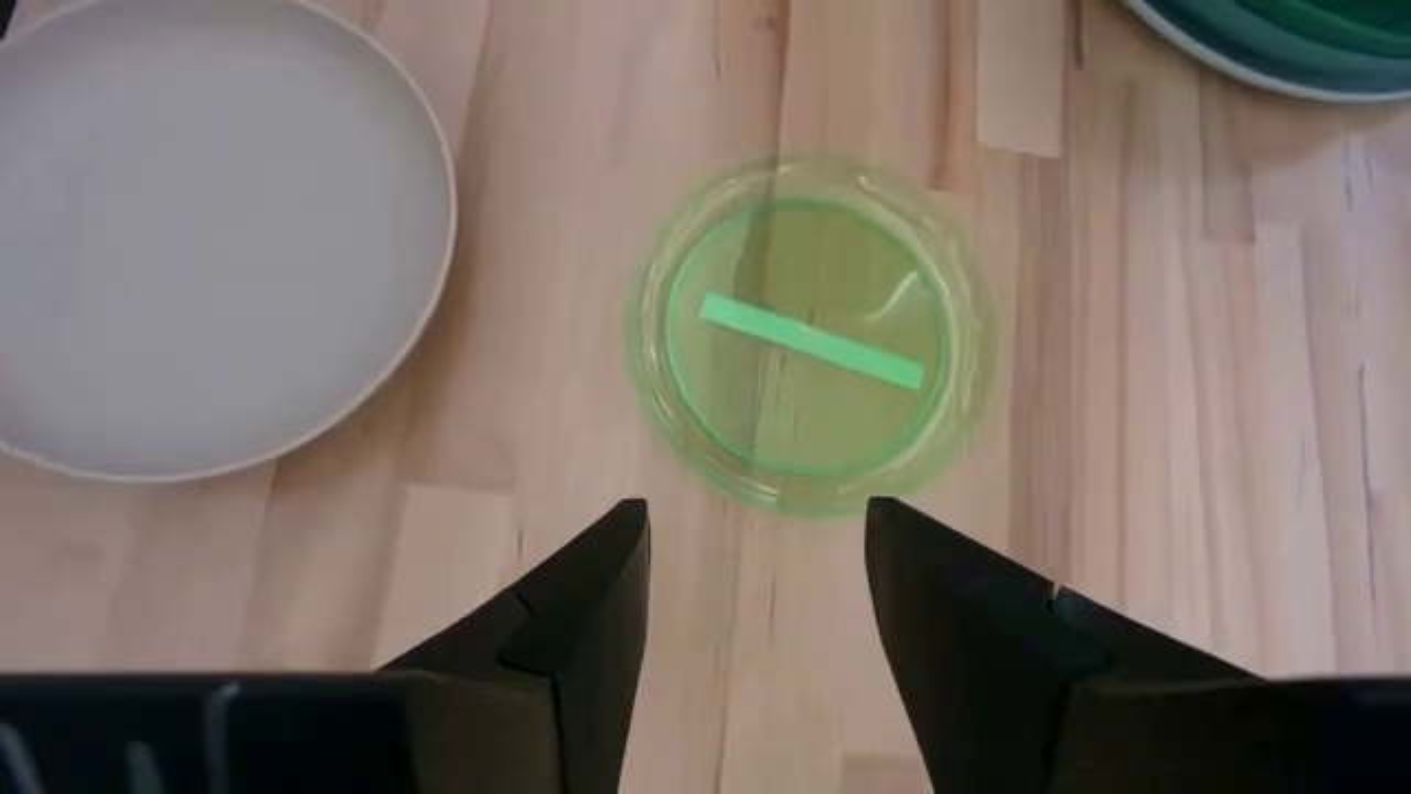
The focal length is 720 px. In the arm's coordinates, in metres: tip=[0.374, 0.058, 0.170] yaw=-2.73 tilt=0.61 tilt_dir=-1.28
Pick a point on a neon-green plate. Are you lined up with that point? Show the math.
Neon-green plate: at (814, 334)
Spot straight below the gripper: (692, 559)
Gap right in the picture ≈ 0.050 m
Gap up in the picture ≈ 0.093 m
Picture right, in the arm's axes = (cos(yaw), sin(yaw)) = (cos(-2.73), sin(-2.73)) = (-0.916, -0.400)
Picture up, in the arm's axes = (-sin(yaw), cos(yaw)) = (0.400, -0.916)
Move = gap right × picture right + gap up × picture up = 0.050 × (-0.916, -0.400) + 0.093 × (0.400, -0.916) = (-0.009, -0.105) m
Target = tip + move = (0.374, 0.058) + (-0.009, -0.105) = (0.365, -0.047) m
Distance to move = √((-0.009)² + (-0.105)²) = 0.105 m
Lined up (within 0.02 m)? 0.105 ≥ 0.02, so no
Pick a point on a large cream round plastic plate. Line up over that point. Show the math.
Large cream round plastic plate: at (190, 232)
Spot straight below the gripper: (692, 559)
Gap right in the picture ≈ -0.201 m
Gap up in the picture ≈ 0.126 m
Picture right, in the arm's axes = (cos(yaw), sin(yaw)) = (cos(-2.73), sin(-2.73)) = (-0.916, -0.400)
Picture up, in the arm's axes = (-sin(yaw), cos(yaw)) = (0.400, -0.916)
Move = gap right × picture right + gap up × picture up = -0.201 × (-0.916, -0.400) + 0.126 × (0.400, -0.916) = (0.235, -0.035) m
Target = tip + move = (0.374, 0.058) + (0.235, -0.035) = (0.609, 0.023) m
Distance to move = √(0.235² + (-0.035)²) = 0.238 m
Lined up before the move (within 0.02 m)? 0.238 ≥ 0.02, so no
